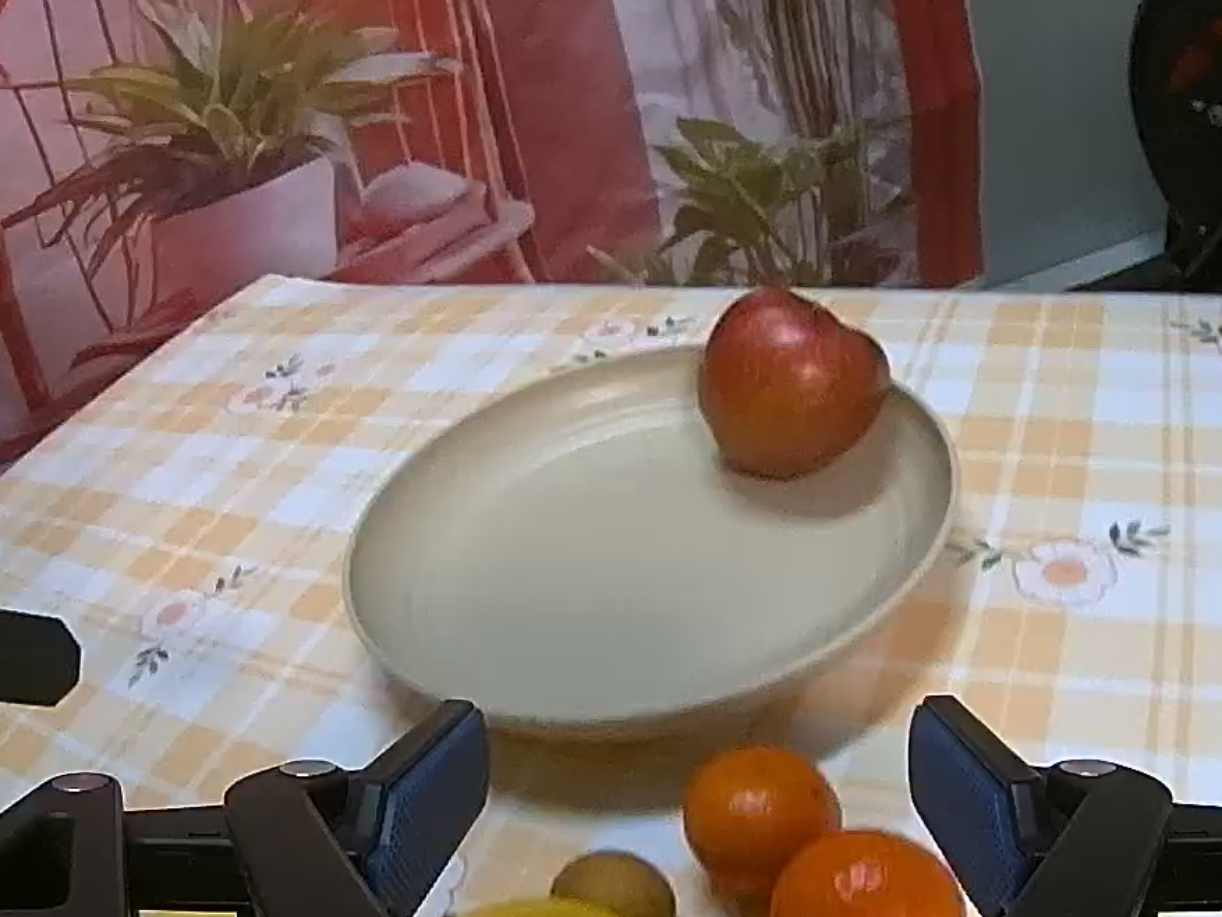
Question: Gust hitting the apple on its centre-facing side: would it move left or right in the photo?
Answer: right

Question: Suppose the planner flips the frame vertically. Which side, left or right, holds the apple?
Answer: right

